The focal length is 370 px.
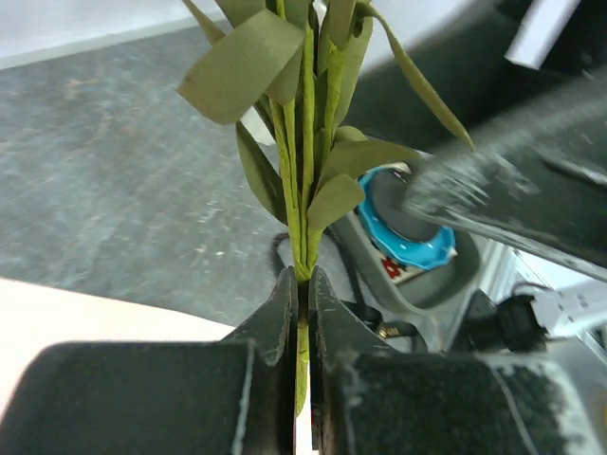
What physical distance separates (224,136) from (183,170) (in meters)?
0.099

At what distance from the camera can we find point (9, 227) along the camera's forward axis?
15.22 inches

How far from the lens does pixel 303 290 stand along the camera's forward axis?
120mm

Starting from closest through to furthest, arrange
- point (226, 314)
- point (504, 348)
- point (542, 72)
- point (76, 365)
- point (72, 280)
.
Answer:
point (76, 365) < point (542, 72) < point (72, 280) < point (226, 314) < point (504, 348)

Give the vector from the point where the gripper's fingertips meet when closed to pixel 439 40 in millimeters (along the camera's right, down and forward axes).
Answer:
(56, -98, 5)

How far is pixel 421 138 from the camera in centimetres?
16.9

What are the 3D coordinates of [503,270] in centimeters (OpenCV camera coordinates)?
(41.7, 9.0, 79.2)

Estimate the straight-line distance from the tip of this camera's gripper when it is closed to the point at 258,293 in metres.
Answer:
0.357

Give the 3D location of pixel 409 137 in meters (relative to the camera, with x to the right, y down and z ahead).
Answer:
(0.046, -0.041, 0.169)

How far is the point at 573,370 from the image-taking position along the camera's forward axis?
73.8cm

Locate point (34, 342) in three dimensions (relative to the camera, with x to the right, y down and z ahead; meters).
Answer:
(-0.264, 0.110, 0.354)

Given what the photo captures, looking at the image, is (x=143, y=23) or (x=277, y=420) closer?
(x=277, y=420)

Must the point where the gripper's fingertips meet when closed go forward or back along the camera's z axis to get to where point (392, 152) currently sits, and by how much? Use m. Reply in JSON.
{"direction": "back", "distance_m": 0.041}

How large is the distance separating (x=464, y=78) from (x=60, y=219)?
17.06 inches

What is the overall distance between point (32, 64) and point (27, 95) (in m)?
0.054

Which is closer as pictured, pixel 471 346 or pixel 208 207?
pixel 208 207

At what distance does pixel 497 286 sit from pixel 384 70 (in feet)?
2.384

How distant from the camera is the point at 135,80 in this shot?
21.56 inches

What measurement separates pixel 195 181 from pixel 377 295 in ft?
1.049

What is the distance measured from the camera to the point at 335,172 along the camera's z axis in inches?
4.60

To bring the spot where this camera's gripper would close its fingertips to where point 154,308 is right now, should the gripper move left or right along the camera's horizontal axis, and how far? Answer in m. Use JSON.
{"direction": "left", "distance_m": 0.173}

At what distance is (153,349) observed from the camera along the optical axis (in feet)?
0.111

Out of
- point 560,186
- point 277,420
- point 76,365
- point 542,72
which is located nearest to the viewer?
point 76,365

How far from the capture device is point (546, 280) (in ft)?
2.769

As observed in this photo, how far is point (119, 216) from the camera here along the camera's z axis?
44.8cm

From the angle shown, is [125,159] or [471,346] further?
[471,346]

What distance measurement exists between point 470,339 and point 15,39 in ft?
2.615
